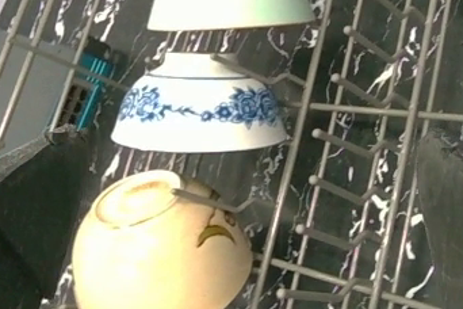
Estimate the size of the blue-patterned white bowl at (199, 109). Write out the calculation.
True size ≈ 9.9 cm
Edge pixels: (122, 103), (276, 103)
Apparent size = 276 - 122 = 154 px
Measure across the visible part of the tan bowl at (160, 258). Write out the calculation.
True size ≈ 10.2 cm
Edge pixels: (76, 295), (233, 217)
Apparent size = √((233 - 76)² + (295 - 217)²) = 175 px
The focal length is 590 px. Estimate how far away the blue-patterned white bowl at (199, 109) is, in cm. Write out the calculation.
Depth = focal length · true size / apparent size = 590 · 9.9 / 154 = 37.9 cm
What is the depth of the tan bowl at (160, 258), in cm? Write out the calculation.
Depth = focal length · true size / apparent size = 590 · 10.2 / 175 = 34.4 cm
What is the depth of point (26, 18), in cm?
79.7
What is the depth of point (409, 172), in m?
0.393
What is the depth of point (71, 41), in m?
0.704
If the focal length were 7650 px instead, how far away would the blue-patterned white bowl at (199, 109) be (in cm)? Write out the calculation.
Depth = focal length · true size / apparent size = 7650 · 9.9 / 154 = 491.8 cm
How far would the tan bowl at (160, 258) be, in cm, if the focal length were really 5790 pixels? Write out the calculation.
Depth = focal length · true size / apparent size = 5790 · 10.2 / 175 = 337.5 cm
